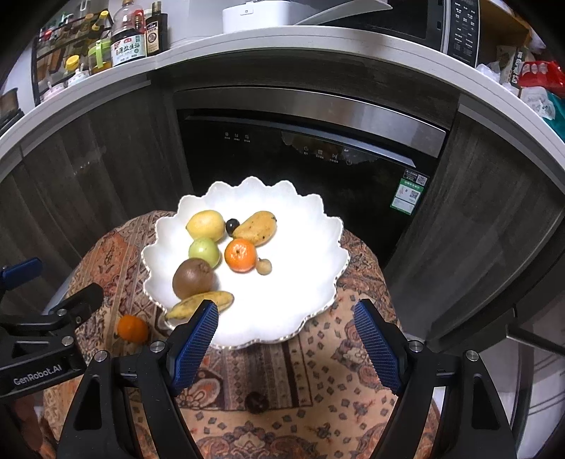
Depth check: is the point at (x=445, y=194) in front of the point at (x=411, y=287) from the camera's point of view? Write 1 for yes and 0 for no. 1
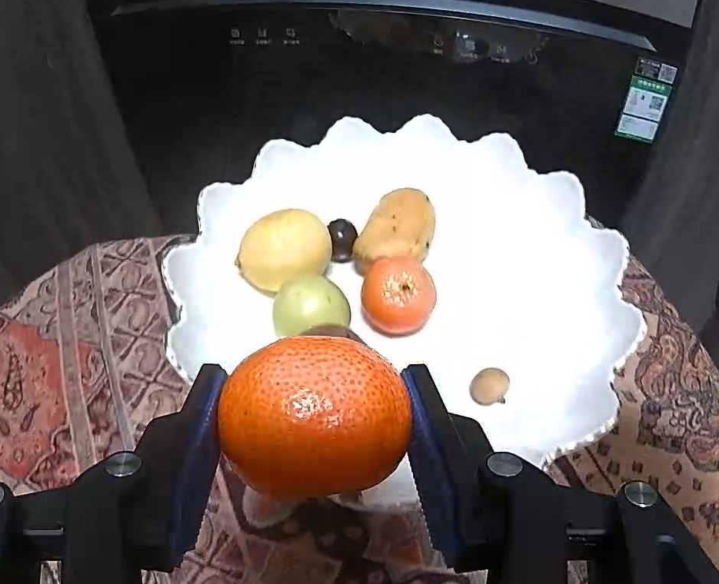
Depth check: is the point at (x=480, y=456) in front of the point at (x=74, y=53) from the camera's point of view? Write 1 for yes and 0 for no. 1
